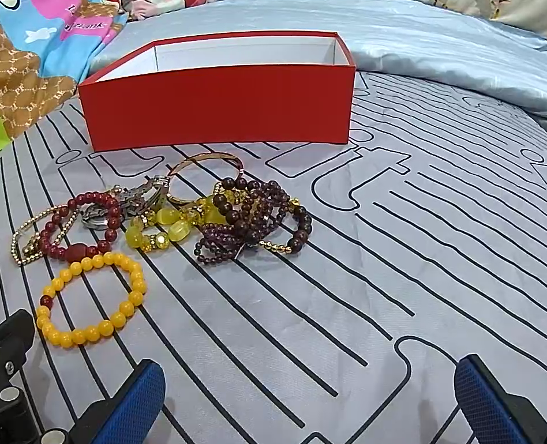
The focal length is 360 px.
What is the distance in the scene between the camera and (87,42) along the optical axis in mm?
535

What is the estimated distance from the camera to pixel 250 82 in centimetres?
25.4

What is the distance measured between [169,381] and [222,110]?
0.206 m

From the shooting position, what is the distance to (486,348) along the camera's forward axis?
136 mm

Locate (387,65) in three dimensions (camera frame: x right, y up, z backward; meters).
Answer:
(0.151, 0.221, -0.445)

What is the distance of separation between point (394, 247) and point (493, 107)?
1.109 ft

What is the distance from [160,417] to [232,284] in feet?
0.247

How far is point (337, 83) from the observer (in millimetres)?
251

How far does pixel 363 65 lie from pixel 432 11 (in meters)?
0.741

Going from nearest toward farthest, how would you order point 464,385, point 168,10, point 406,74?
point 464,385, point 406,74, point 168,10

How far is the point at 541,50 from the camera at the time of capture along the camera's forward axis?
866mm

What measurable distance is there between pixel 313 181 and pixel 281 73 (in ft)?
0.281

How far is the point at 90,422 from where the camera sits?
71mm

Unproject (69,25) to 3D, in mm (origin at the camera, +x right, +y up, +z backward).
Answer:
(-429, 416, -572)

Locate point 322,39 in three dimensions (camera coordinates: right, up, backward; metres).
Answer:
(0.053, 0.222, -0.389)

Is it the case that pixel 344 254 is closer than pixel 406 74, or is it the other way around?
pixel 344 254

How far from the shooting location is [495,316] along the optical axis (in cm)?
14.9

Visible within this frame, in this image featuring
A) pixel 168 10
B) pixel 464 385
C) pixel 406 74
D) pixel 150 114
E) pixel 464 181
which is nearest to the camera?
pixel 464 385

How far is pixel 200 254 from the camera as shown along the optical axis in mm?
193

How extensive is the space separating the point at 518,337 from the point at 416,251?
7.5cm

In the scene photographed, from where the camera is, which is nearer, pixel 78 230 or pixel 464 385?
pixel 464 385

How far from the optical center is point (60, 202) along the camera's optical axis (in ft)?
0.794

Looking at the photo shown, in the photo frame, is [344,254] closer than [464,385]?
No
